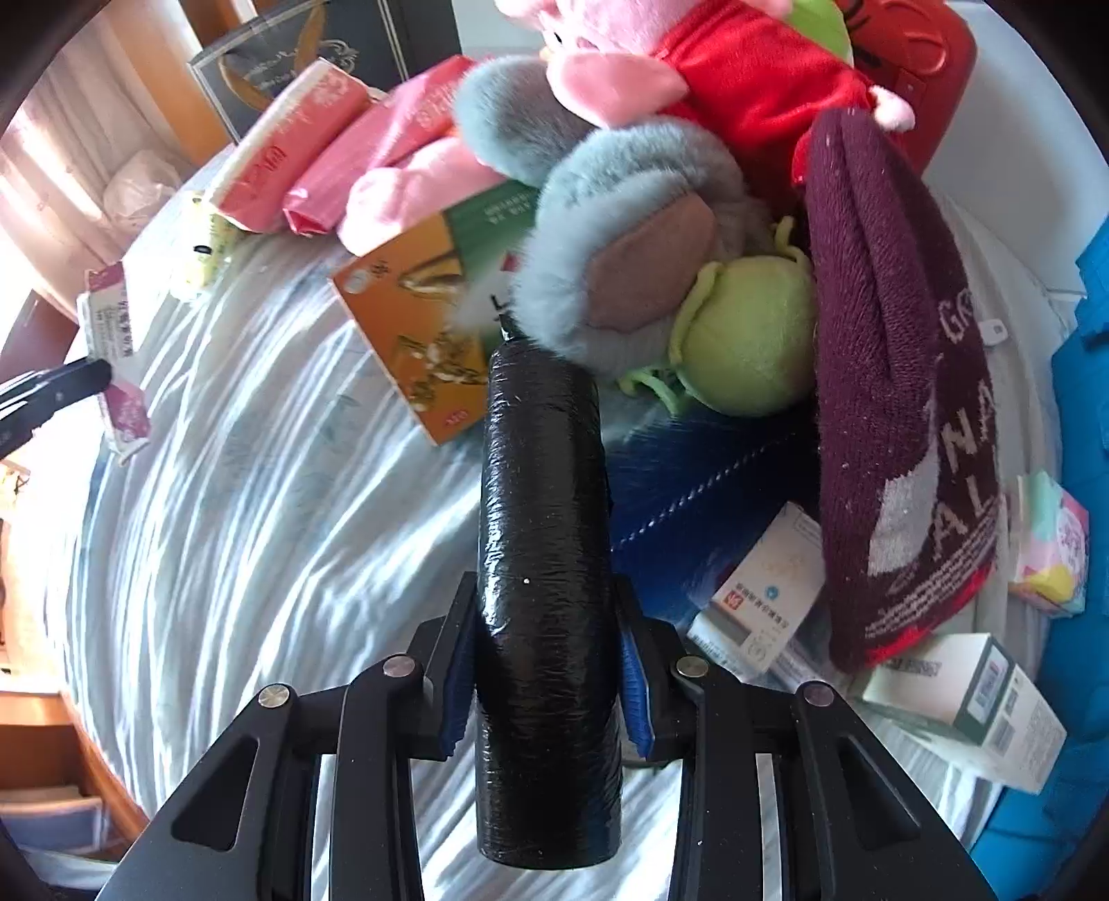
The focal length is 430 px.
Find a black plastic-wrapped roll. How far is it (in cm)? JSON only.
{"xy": [548, 642], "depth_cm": 9.4}
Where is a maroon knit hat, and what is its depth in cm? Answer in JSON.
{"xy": [902, 376], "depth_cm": 7.3}
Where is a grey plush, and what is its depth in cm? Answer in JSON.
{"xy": [510, 117], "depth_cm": 12.1}
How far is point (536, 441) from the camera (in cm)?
11.8
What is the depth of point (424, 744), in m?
0.06
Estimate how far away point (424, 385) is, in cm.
16.4
